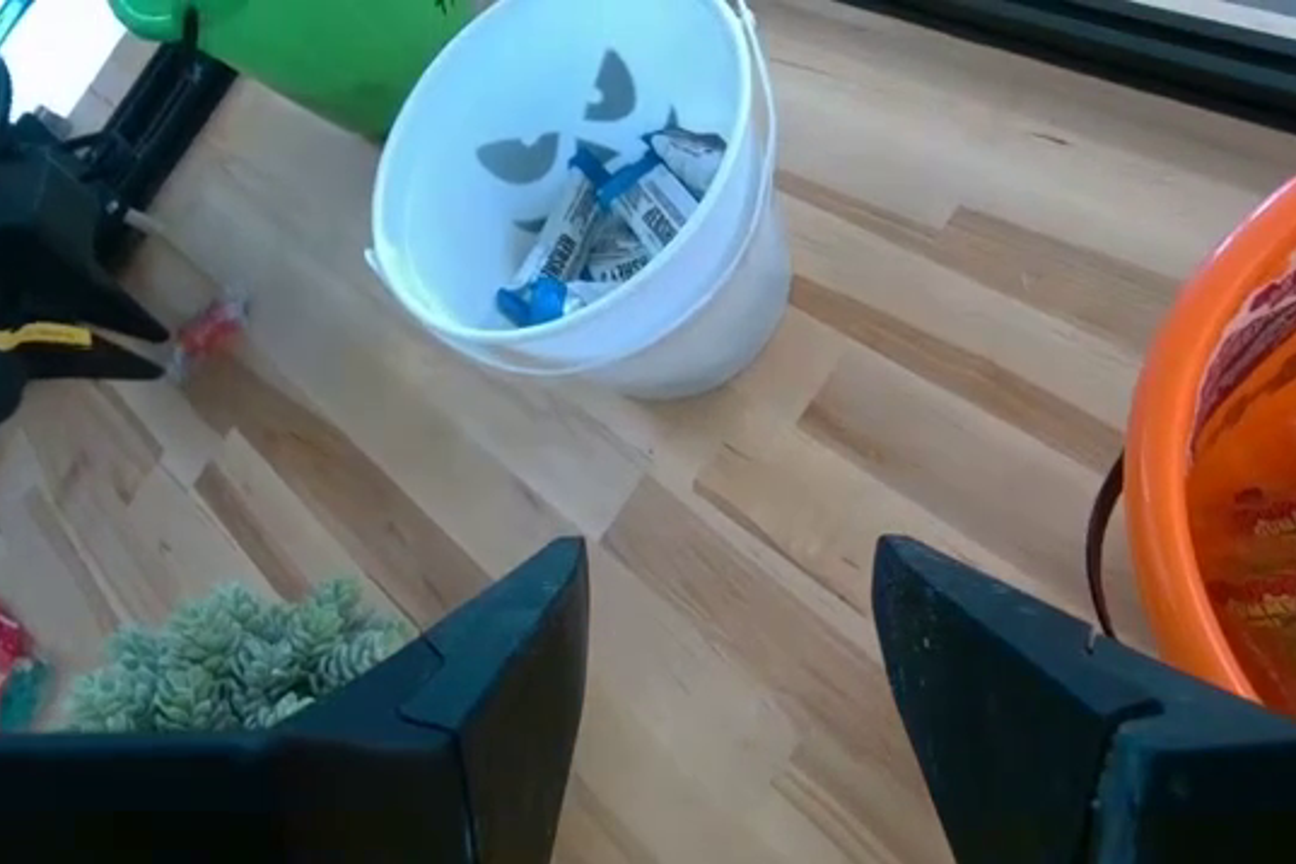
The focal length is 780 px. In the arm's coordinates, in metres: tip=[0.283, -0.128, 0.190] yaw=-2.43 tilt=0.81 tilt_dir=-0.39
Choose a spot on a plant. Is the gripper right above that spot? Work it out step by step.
Plant: at (249, 655)
Spot straight below the gripper: (935, 656)
Error right in the image ~ -0.206 m
Error up in the image ~ -0.002 m
Image right, in the arm's axes = (cos(yaw), sin(yaw)) = (cos(-2.43), sin(-2.43)) = (-0.757, -0.653)
Image up, in the arm's axes = (-sin(yaw), cos(yaw)) = (0.653, -0.757)
Move = error right * image right + error up * image up = -0.206 * (-0.757, -0.653) + (-0.002) * (0.653, -0.757) = (0.155, 0.136) m
Target = tip + move = (0.283, -0.128) + (0.155, 0.136) = (0.438, 0.008) m
Distance to move = sqrt(0.155**2 + 0.136**2) = 0.206 m
Lined up (within 0.02 m)? 0.206 >= 0.02, so no
